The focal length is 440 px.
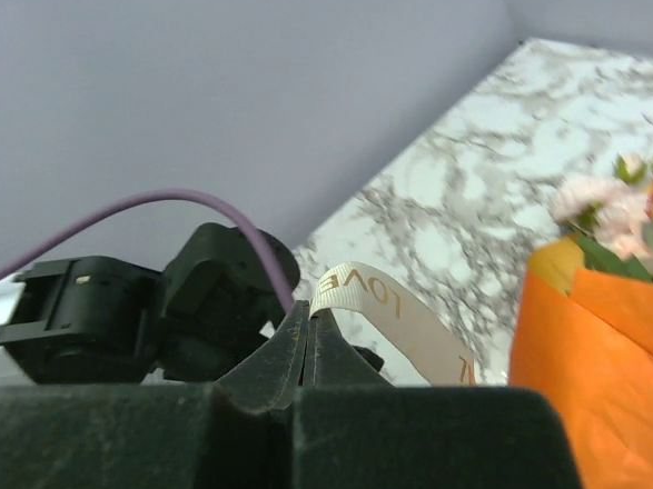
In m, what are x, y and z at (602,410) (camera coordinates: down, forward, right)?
(0.104, 0.265, 0.172)

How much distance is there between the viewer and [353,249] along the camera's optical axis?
0.626 meters

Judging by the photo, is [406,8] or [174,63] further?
[406,8]

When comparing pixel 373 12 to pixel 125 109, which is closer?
pixel 125 109

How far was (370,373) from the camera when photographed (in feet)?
0.277

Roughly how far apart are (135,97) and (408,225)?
0.389m

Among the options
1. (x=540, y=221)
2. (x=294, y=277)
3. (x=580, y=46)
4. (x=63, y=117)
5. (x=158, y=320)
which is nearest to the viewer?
(x=158, y=320)

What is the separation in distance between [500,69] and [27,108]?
65.4cm

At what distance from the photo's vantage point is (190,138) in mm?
601

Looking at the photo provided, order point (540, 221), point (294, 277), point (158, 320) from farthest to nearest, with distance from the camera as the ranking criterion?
point (540, 221), point (294, 277), point (158, 320)

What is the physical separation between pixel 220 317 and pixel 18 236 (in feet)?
1.532

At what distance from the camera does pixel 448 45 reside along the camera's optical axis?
26.85 inches

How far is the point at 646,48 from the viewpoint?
536 mm

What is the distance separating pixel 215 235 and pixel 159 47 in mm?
391

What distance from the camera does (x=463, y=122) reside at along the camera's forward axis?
2.148 ft

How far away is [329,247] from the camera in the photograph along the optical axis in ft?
2.160

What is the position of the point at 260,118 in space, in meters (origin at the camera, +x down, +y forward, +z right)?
(-0.179, 0.624, -0.093)

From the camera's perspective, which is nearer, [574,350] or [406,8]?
[574,350]

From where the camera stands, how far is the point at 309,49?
0.606 m

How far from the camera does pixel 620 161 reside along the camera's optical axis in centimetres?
43.4

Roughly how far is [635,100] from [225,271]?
526mm

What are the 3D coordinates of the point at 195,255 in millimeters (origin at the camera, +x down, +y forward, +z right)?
(6, 251, -75)

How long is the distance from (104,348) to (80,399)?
245mm
